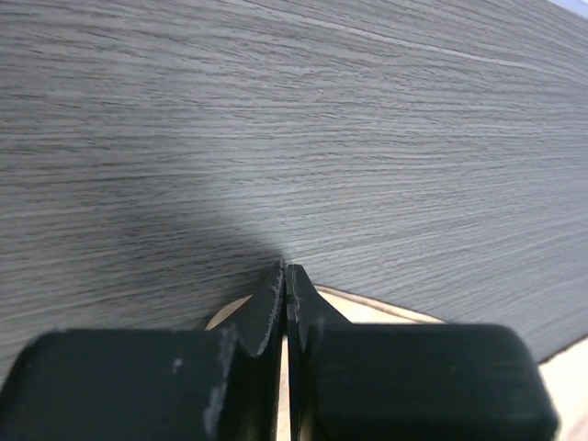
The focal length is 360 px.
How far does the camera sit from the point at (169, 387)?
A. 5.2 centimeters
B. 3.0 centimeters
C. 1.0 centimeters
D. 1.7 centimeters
B
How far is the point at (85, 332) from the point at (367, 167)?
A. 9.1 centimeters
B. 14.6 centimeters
B
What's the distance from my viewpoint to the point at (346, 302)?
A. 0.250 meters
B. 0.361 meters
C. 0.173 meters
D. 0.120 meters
C
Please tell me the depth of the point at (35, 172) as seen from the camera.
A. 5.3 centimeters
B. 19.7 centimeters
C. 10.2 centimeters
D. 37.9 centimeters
C
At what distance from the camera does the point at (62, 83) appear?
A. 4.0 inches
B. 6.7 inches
A
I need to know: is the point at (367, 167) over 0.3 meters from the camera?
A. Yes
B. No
B
